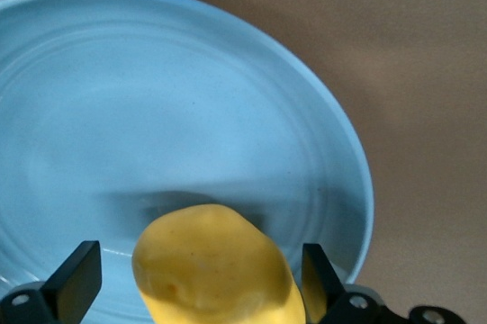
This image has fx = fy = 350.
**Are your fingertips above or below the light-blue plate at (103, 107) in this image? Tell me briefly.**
In the image, the fingertips are below the light-blue plate at (103, 107).

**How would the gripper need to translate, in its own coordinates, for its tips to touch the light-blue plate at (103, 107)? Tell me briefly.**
1.7 inches left, 2.7 inches up and 0.2 inches back to get there.

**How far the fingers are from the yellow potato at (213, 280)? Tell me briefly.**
Something like 1.2 inches.

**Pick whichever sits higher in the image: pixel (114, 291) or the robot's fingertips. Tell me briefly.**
In the image, the robot's fingertips appear higher than pixel (114, 291).

